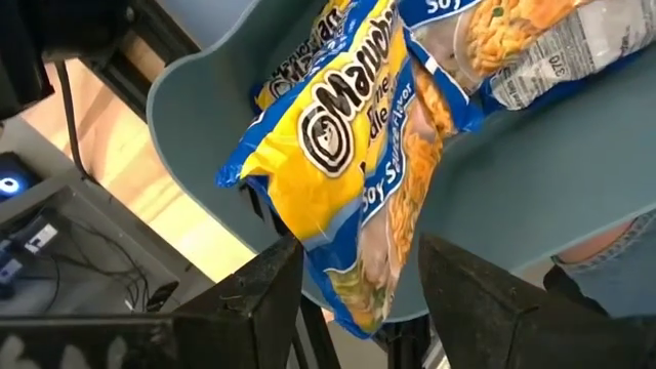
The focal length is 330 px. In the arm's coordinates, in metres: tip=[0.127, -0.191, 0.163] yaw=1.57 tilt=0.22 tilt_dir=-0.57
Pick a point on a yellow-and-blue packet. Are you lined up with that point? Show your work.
Yellow-and-blue packet: at (349, 163)
Where the gripper would land: (362, 238)
Offset right in the image: about -0.006 m
Offset up in the image: about 0.025 m
Image right, in the arm's axes = (cos(yaw), sin(yaw)) = (cos(1.57), sin(1.57)) = (0.001, 1.000)
Image up, in the arm's axes = (-sin(yaw), cos(yaw)) = (-1.000, 0.001)
Move = offset right * image right + offset up * image up = -0.006 * (0.001, 1.000) + 0.025 * (-1.000, 0.001) = (-0.025, -0.006) m
New position = tip + move = (0.127, -0.191) + (-0.025, -0.006) = (0.102, -0.197) m
Length of the move = sqrt((-0.025)^2 + (-0.006)^2) = 0.026 m
Lined up (within 0.02 m)? 0.026 >= 0.02, so no
